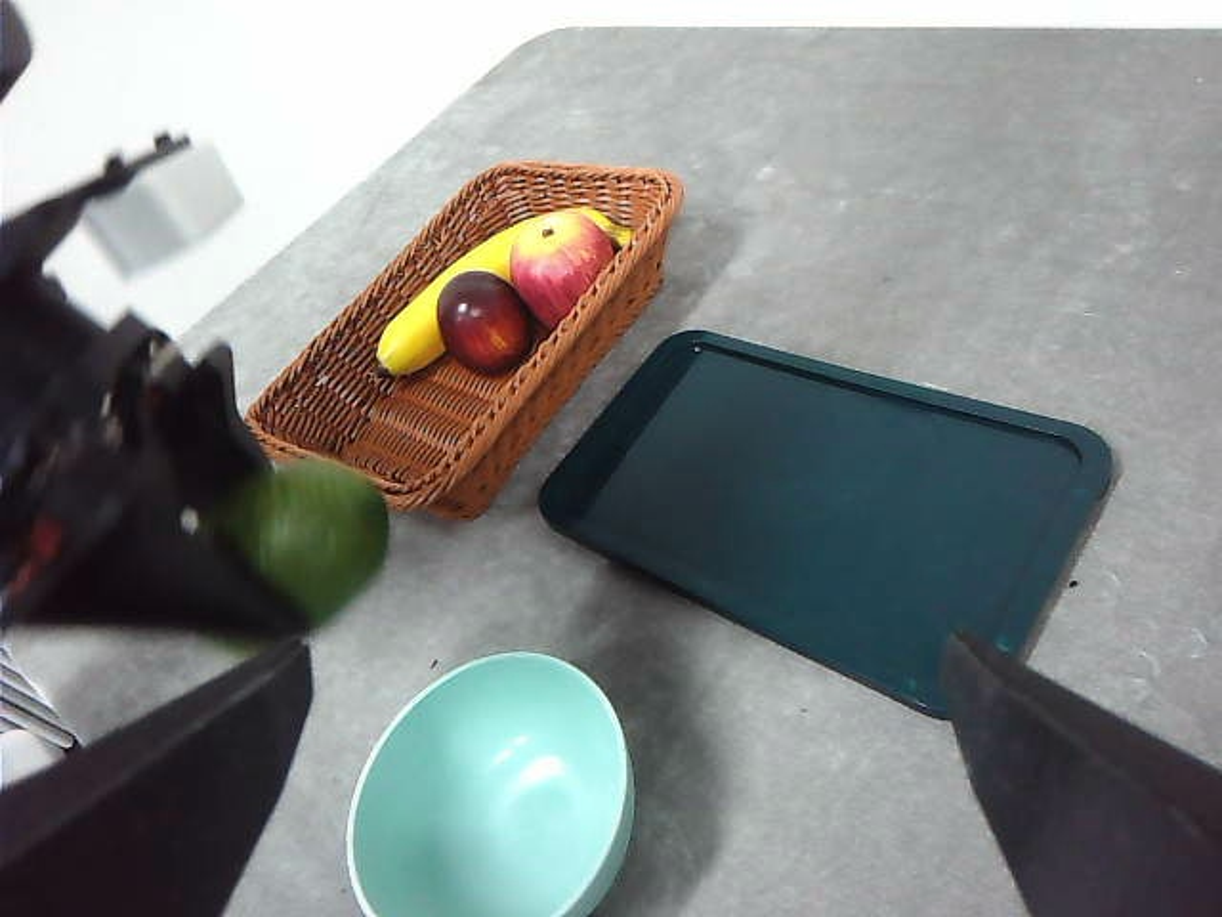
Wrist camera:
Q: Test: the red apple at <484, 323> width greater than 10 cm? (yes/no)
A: No.
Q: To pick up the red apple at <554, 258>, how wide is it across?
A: Approx. 6.6 cm.
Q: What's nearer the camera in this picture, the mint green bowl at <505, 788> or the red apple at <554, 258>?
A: The mint green bowl.
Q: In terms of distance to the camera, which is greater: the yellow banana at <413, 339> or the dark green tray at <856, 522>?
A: The yellow banana.
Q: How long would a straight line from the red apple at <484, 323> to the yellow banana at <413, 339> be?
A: Approx. 6.2 cm.
